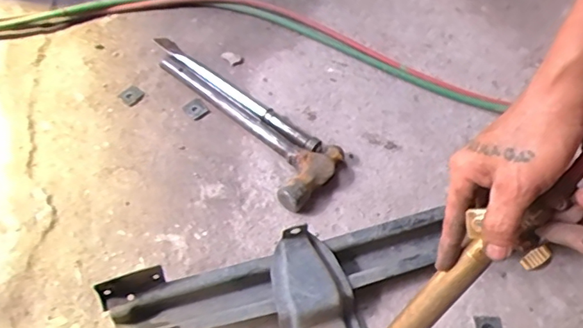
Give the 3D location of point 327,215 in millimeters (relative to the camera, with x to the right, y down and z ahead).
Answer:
(50, 72, 713)

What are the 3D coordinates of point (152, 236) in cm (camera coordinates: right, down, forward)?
(-19.1, 10.0, 70.1)

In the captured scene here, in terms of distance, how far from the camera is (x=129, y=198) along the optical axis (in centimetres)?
73.2

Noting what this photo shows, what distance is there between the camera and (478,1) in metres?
0.950

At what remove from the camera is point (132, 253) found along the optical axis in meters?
0.689

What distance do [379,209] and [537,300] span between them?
23.1 cm

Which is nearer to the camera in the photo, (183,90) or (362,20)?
(183,90)

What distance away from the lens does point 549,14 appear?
3.078 feet

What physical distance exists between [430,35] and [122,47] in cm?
54.8

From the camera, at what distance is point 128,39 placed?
0.904 m

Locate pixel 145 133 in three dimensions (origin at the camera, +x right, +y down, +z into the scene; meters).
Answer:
(-0.227, -0.047, 0.794)

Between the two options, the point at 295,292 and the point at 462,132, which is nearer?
the point at 295,292

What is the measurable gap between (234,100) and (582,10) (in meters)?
0.566

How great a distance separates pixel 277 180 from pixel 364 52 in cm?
30.0

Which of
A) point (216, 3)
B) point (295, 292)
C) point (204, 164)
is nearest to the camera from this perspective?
point (295, 292)

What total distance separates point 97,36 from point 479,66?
2.201ft

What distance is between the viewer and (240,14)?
941 mm

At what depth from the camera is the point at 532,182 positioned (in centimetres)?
33.8

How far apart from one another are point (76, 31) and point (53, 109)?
0.590 ft

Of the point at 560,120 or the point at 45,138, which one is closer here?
the point at 560,120

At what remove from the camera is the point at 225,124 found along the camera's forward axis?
0.800 metres

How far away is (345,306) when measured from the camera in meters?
0.624

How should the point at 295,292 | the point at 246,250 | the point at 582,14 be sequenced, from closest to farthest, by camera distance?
the point at 582,14 < the point at 295,292 < the point at 246,250
